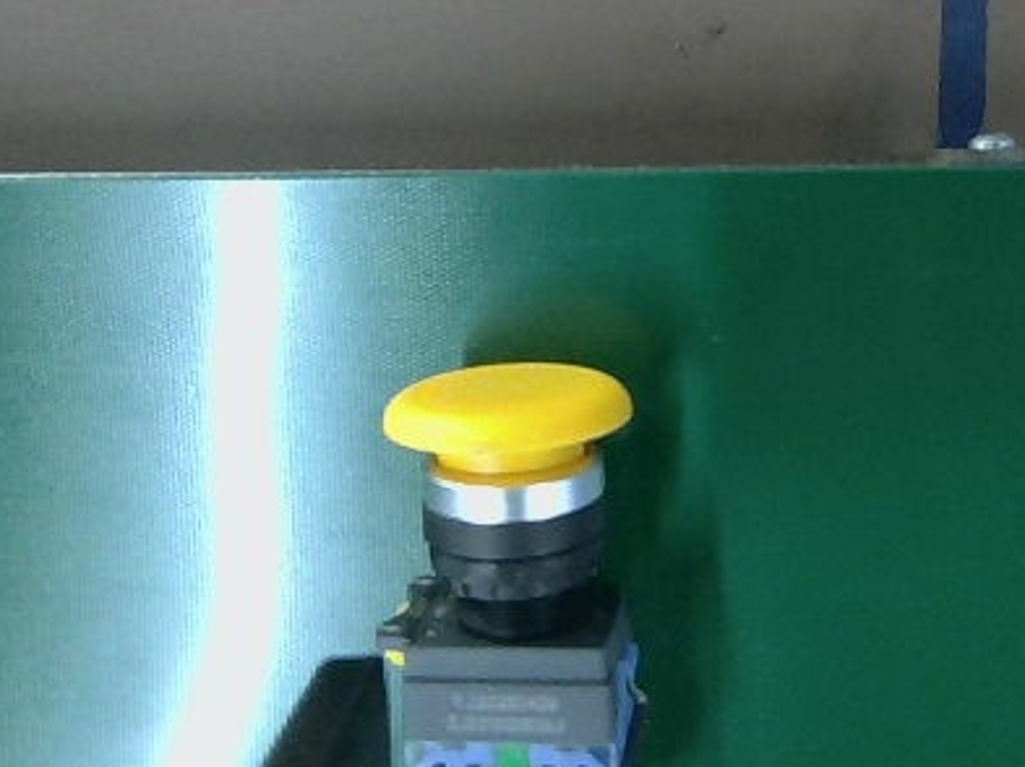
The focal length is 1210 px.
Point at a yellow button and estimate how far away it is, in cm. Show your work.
Location: (494, 418)
Opposite edges: (384, 421), (627, 421)
Size in pixels = 627 − 384 = 243 px
Actual size ≈ 3.9 cm
Depth = focal length × actual size ÷ size in pixels = 1210 × 3.9 ÷ 243 = 19.4 cm
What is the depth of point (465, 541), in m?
0.189
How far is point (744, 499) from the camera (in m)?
0.212
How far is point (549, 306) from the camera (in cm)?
21.3
